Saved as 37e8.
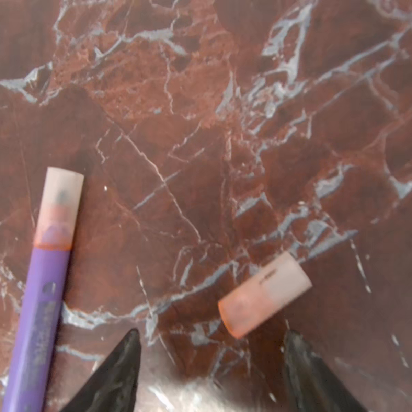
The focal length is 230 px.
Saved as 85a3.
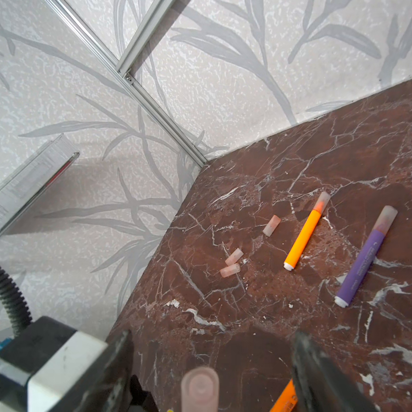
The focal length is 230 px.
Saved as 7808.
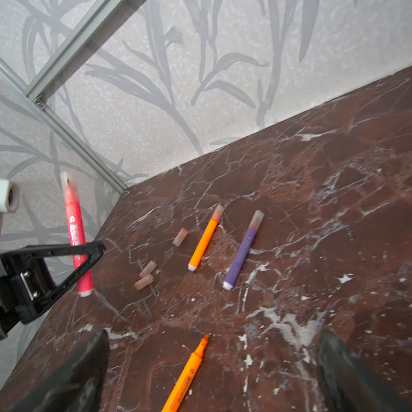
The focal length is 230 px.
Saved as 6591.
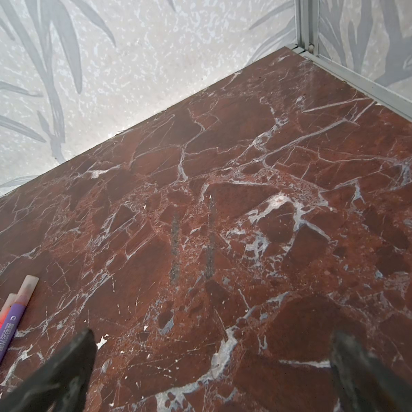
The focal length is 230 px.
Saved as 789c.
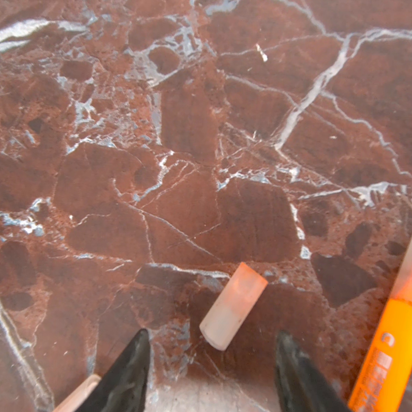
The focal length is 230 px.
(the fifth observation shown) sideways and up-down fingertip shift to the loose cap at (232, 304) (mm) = right: 12, up: 3
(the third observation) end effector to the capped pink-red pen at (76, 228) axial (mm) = 162
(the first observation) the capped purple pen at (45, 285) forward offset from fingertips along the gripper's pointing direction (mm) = 20
